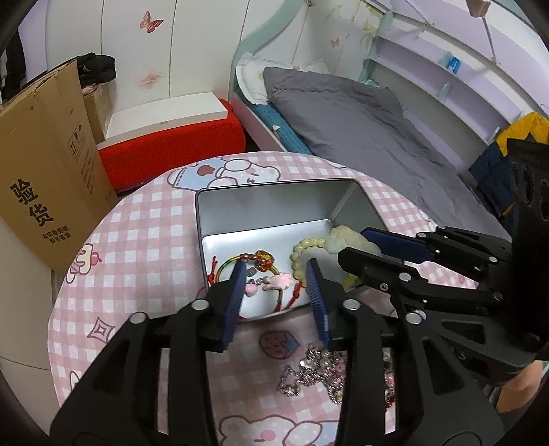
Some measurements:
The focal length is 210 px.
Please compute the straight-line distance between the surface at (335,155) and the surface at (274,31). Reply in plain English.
That's roughly 91.6 cm.
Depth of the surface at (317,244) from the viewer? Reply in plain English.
Roughly 20.6 cm from the viewpoint.
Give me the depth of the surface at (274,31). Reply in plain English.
I'd say 91.8 cm.
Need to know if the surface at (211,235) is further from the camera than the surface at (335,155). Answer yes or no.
no
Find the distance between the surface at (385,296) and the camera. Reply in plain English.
18.9 cm, roughly.
